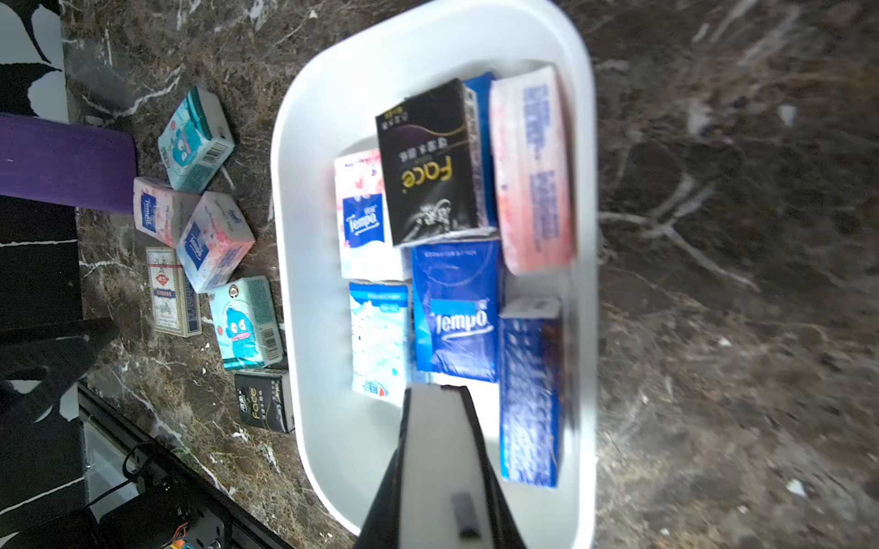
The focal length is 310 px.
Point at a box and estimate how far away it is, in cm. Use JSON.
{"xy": [197, 145], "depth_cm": 26.3}
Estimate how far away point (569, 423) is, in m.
0.137
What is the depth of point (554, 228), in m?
0.126
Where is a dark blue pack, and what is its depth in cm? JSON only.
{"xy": [456, 269], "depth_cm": 16.5}
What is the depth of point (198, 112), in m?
0.262
